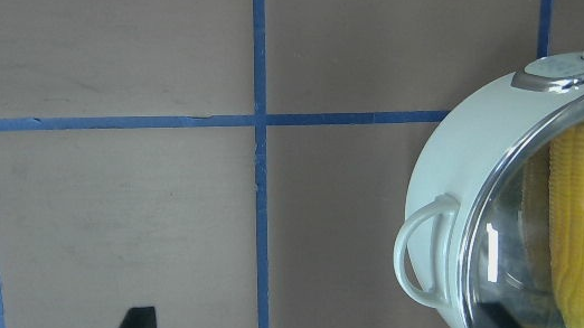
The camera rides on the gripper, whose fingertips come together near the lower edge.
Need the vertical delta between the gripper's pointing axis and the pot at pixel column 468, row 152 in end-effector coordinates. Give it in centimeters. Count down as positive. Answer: -2.3
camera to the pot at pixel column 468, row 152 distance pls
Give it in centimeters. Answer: 34.7
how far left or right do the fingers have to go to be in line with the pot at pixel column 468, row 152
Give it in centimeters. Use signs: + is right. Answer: 12.0
